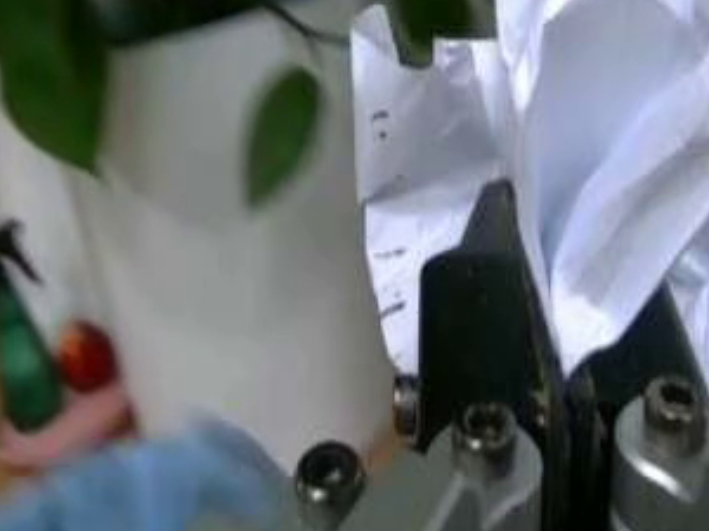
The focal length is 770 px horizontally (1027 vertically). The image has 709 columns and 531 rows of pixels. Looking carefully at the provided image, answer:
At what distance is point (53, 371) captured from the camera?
3.559 feet

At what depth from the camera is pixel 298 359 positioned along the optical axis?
0.83m

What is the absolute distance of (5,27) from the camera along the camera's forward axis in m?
0.65

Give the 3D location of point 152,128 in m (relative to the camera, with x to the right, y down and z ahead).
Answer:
(-0.183, -0.095, 0.725)

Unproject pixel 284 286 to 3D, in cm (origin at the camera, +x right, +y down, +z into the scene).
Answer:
(-6.9, 1.6, 79.8)

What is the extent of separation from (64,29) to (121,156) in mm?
189

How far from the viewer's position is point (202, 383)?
824mm

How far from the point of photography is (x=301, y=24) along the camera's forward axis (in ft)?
2.32

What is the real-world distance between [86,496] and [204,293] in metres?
0.46

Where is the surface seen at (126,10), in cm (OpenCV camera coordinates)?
(-23.1, -19.6, 80.5)

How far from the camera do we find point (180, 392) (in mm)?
836

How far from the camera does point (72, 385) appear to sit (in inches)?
43.51

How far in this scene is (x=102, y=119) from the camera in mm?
628

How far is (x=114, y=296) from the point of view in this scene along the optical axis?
33.01 inches

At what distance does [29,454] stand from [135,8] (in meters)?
0.47

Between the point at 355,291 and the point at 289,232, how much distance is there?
104mm
